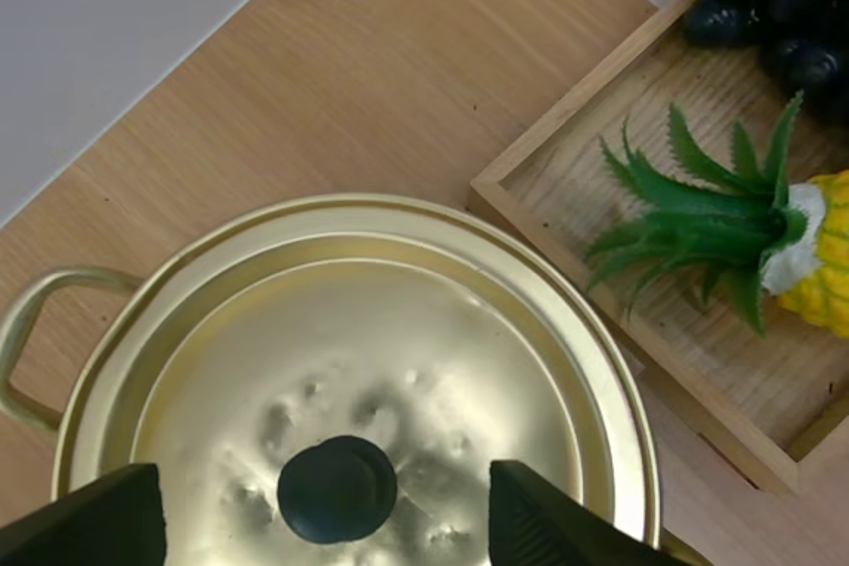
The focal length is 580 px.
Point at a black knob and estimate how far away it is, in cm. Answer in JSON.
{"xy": [337, 488], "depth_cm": 13.5}
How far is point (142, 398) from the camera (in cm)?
17.3
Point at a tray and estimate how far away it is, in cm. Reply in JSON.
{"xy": [765, 399], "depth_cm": 21.4}
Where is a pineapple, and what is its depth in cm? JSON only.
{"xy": [758, 232], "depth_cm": 18.1}
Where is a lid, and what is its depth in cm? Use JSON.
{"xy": [386, 322], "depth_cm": 17.0}
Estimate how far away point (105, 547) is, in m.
0.095
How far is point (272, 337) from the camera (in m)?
0.173
